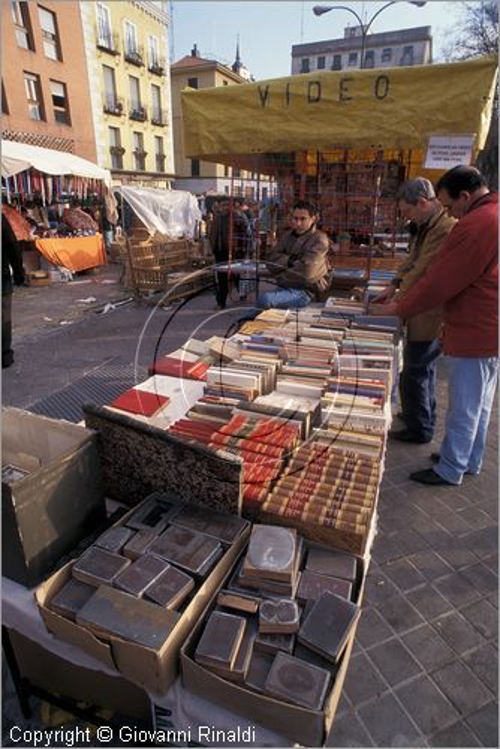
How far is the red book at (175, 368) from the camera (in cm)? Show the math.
Opposite edges: (149, 367), (205, 374)
Real size: about 35.7 cm
Size in the image = sqrt((205 - 149)^2 + (374 - 367)^2) = 56 px
Focal length: about 430 px
Depth = focal length * real size / size in the image = 430 * 35.7 / 56 = 274.1 cm
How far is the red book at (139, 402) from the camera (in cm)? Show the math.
Opposite edges: (110, 405), (169, 399)
Real size: about 31.5 cm
Size in the image = sqrt((169 - 110)^2 + (405 - 399)^2) = 59 px
Depth = focal length * real size / size in the image = 430 * 31.5 / 59 = 229.6 cm
